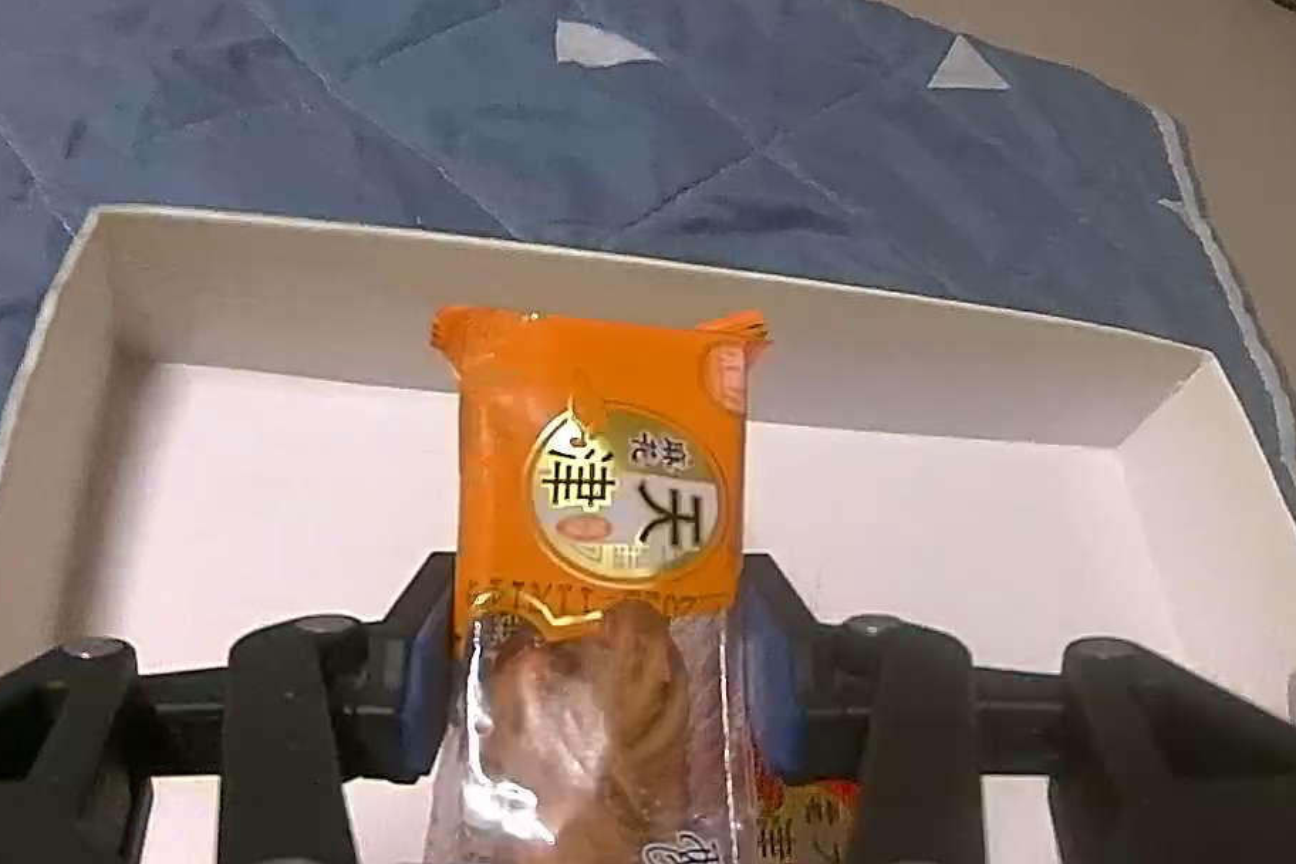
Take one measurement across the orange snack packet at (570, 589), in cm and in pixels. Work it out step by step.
True size ≈ 3.5 cm
Edge pixels: (456, 588), (733, 592)
Size in pixels = sqrt((733 - 456)^2 + (592 - 588)^2) = 277 px
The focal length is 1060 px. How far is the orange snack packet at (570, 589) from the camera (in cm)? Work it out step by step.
Distance = focal length * true size / size in pixels = 1060 * 3.5 / 277 = 13.4 cm
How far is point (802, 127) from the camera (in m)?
0.379
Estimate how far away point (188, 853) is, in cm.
17.9
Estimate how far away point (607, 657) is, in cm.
12.8
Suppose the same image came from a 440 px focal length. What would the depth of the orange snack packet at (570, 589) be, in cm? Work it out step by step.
Distance = focal length * true size / size in pixels = 440 * 3.5 / 277 = 5.6 cm
